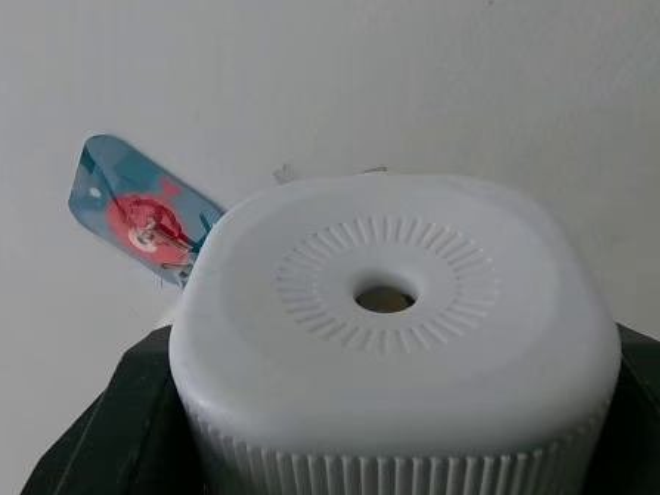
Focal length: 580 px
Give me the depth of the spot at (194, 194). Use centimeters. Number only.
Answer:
26.9
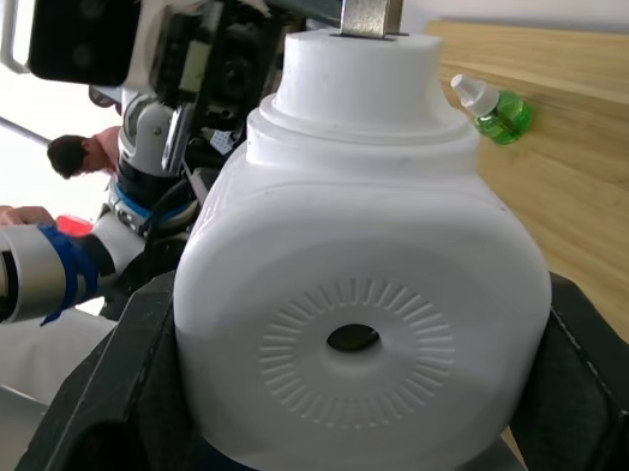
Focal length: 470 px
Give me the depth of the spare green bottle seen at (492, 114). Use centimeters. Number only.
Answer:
42.5
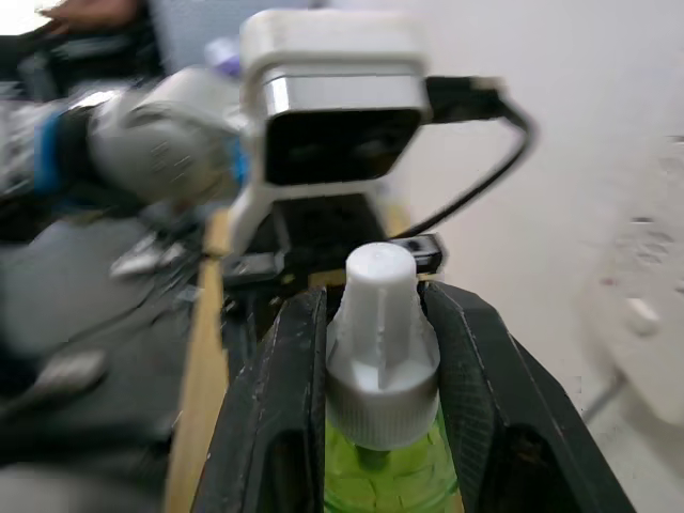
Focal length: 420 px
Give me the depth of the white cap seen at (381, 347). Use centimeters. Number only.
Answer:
8.1
